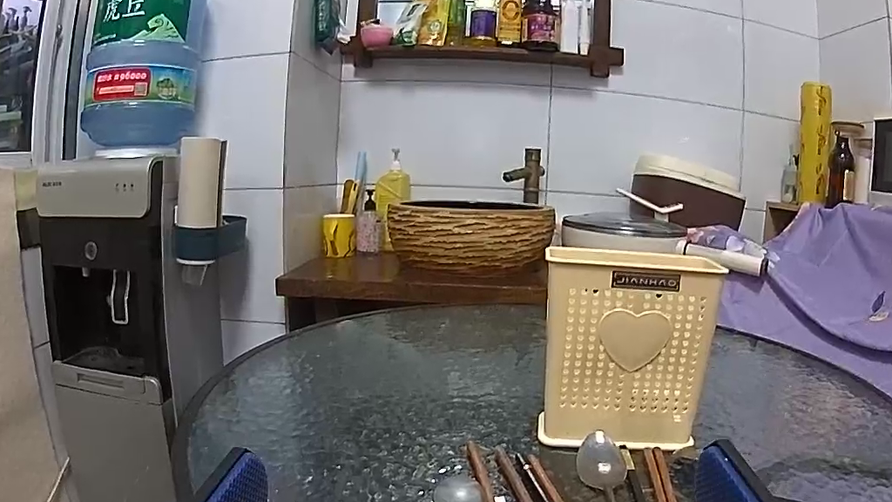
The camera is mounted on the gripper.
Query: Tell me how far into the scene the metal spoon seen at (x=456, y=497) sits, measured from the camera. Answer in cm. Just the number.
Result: 34.5
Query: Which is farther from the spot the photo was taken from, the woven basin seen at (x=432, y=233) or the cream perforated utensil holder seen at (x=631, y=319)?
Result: woven basin
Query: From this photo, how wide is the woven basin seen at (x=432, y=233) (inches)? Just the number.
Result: 5.4
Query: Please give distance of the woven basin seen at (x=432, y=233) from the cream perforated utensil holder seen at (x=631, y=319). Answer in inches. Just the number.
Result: 28.6
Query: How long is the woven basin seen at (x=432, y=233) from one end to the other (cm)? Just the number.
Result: 34.8
